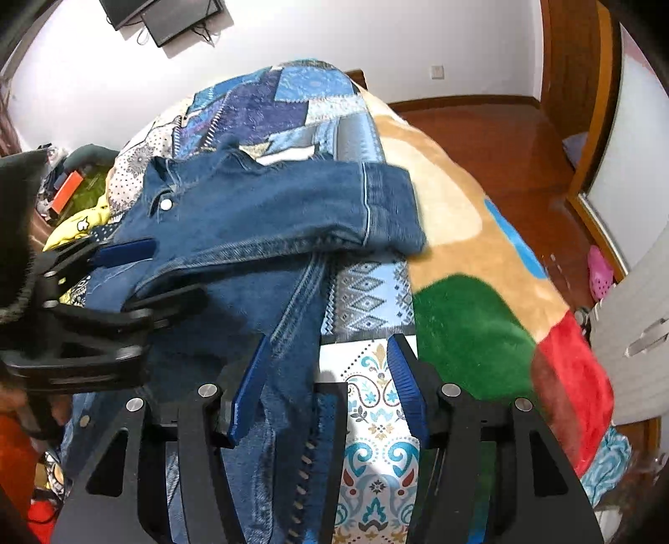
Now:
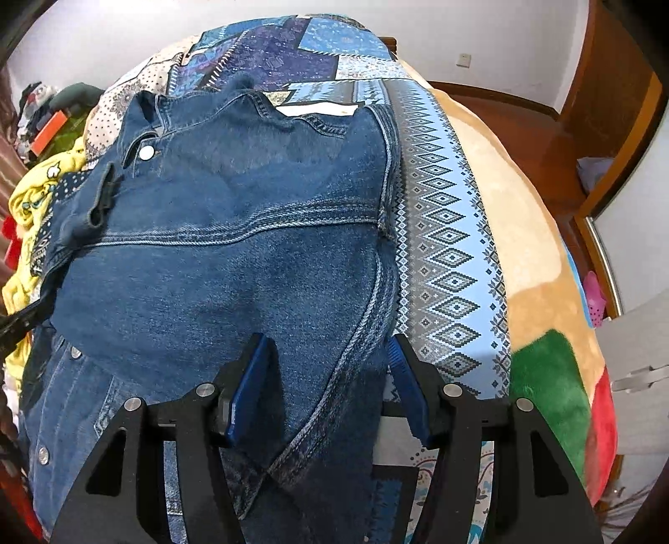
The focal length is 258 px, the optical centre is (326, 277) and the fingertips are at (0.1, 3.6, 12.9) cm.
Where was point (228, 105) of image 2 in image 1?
[220, 163]
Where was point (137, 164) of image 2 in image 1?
[160, 213]
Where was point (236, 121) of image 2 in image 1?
[226, 175]
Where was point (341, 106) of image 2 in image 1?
[303, 150]
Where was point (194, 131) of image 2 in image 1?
[199, 185]
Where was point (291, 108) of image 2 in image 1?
[266, 158]
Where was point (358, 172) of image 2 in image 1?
[309, 201]
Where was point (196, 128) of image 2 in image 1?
[200, 183]
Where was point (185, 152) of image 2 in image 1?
[195, 201]
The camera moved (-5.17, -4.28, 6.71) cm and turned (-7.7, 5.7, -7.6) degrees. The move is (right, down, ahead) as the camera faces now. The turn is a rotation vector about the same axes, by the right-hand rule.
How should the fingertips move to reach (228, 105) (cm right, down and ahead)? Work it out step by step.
In image 1: (220, 163)
Lens distortion: too large to triangulate
Estimated depth: about 20.1 cm
Right of the camera: about -9.6 cm
Down from the camera: about -17.0 cm
Offset = (right, down, depth) - fingertips = (-9.6, -17.0, 20.1) - (0.1, 3.6, 12.9) = (-9.7, -20.6, 7.2) cm
Would the fingertips close on that exact spot? no
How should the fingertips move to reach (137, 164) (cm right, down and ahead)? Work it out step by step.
In image 1: (160, 213)
Lens distortion: too large to triangulate
Estimated depth: about 19.8 cm
Right of the camera: about -19.8 cm
Down from the camera: about -11.9 cm
Offset = (right, down, depth) - fingertips = (-19.8, -11.9, 19.8) - (0.1, 3.6, 12.9) = (-19.9, -15.5, 6.9) cm
Would the fingertips close on that exact spot? no
